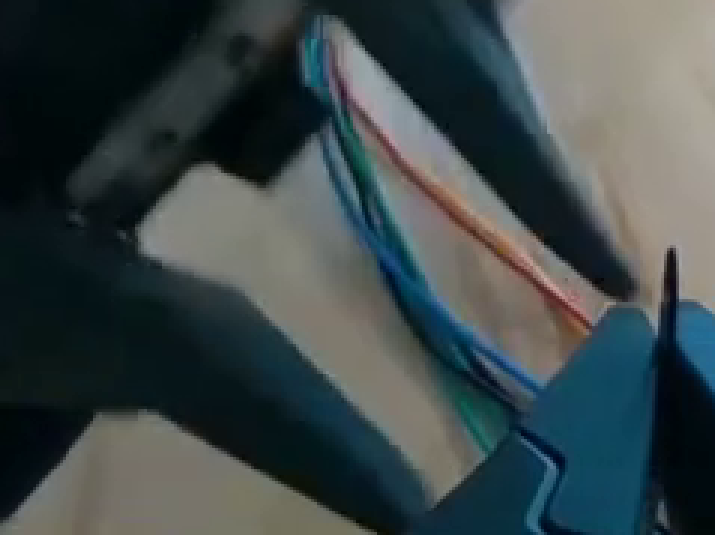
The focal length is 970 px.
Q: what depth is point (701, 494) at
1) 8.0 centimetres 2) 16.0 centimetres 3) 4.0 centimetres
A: 1
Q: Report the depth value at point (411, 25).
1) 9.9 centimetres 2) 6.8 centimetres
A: 1
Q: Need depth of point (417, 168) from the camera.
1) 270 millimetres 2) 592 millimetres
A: 1
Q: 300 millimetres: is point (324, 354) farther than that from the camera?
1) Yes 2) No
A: 2
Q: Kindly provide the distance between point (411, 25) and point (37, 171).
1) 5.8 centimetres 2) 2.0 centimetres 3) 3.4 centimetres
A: 1
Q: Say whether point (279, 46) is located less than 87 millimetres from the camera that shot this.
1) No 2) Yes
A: 1
